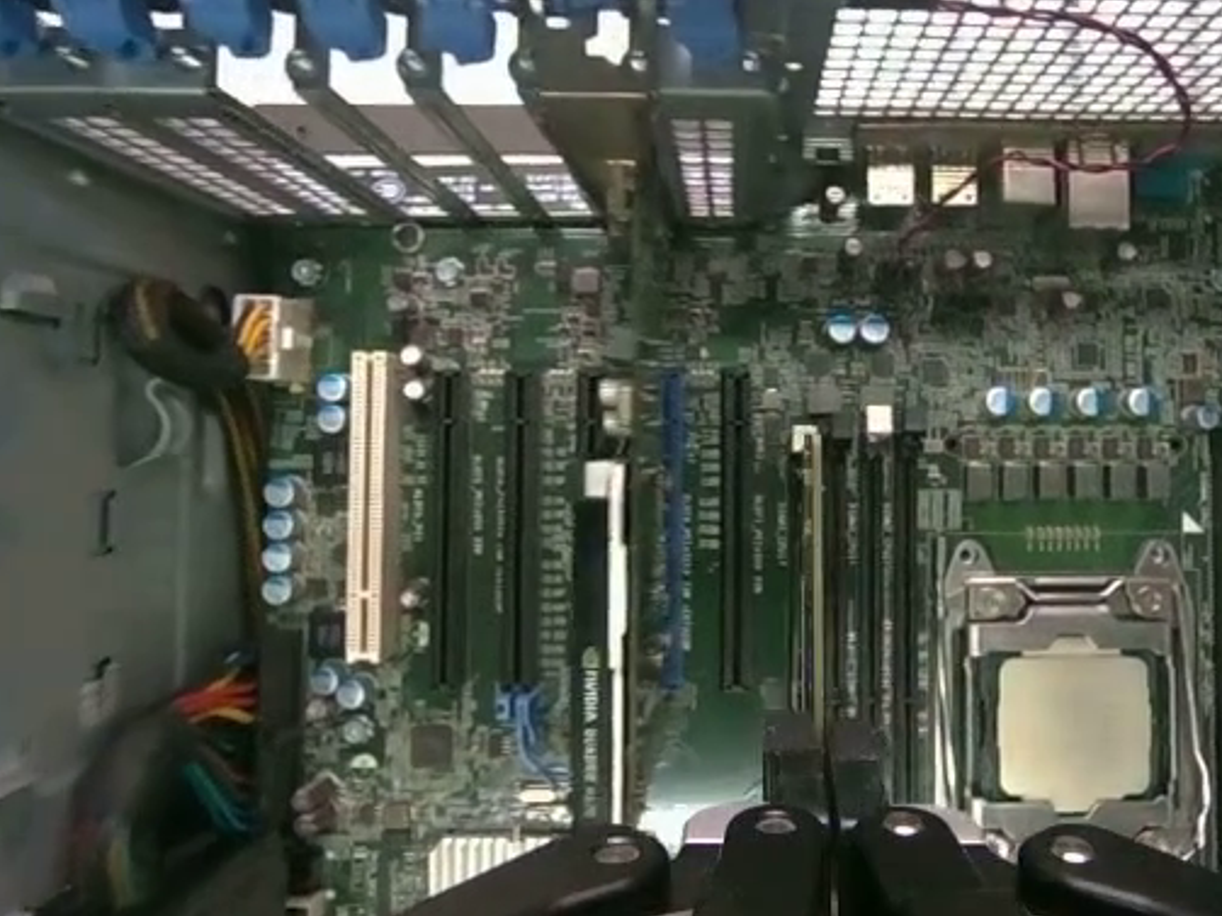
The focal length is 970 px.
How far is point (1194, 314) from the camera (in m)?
0.28
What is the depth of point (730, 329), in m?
0.28
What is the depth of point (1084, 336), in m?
0.28
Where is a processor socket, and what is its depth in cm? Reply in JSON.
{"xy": [1072, 722], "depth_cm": 27.0}
